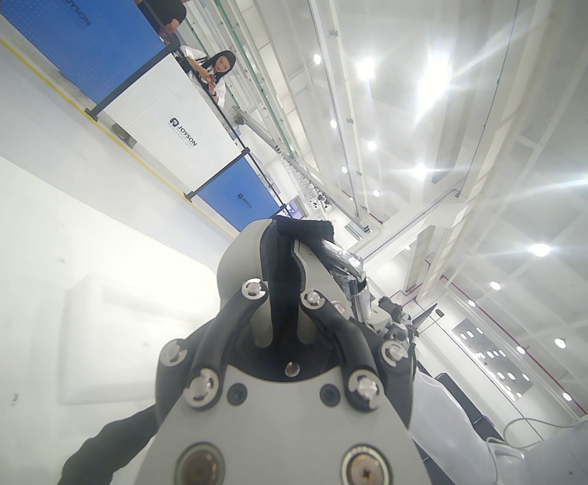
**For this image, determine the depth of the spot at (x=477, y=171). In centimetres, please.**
319.5

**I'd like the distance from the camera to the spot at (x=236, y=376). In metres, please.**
0.066

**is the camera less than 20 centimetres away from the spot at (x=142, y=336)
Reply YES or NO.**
NO

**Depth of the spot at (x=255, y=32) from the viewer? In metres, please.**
4.743

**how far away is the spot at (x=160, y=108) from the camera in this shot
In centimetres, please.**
237.8

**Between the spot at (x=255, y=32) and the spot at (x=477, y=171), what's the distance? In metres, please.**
5.400

